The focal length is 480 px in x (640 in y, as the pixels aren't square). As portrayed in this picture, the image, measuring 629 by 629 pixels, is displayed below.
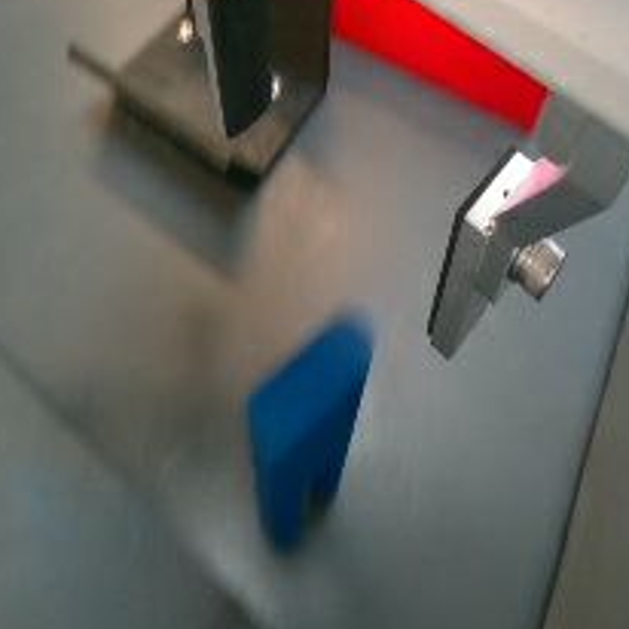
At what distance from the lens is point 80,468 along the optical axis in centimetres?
20.1

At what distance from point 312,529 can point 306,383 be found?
0.333 feet

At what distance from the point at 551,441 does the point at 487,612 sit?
7.1cm

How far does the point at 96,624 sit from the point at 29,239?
0.581 ft

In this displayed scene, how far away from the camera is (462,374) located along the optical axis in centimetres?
24.6

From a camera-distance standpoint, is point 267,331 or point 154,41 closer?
point 267,331

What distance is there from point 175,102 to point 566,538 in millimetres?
282

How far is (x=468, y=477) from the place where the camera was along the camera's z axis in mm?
225

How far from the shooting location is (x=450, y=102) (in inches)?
12.81

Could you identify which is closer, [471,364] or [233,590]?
[233,590]

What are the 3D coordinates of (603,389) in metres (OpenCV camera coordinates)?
(0.149, 0.029, 0.246)

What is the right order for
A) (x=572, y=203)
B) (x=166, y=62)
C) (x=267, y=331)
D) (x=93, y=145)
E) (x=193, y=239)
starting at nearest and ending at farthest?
(x=572, y=203) < (x=267, y=331) < (x=193, y=239) < (x=93, y=145) < (x=166, y=62)

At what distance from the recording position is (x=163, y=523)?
20.9cm

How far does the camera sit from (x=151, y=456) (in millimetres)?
222

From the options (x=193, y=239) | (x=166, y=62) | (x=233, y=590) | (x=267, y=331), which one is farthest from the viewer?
(x=166, y=62)

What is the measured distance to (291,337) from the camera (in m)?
0.250

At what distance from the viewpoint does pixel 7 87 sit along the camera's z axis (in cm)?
31.3

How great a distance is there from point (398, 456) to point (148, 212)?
175mm

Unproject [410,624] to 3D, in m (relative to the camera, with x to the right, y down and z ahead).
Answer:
(0.040, 0.097, 0.200)

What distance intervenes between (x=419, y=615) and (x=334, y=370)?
0.379 ft

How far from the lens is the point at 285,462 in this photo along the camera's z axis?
0.426 ft

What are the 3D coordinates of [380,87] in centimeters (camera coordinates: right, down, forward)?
(4.6, -11.9, 32.8)

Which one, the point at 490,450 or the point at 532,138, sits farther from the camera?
the point at 532,138
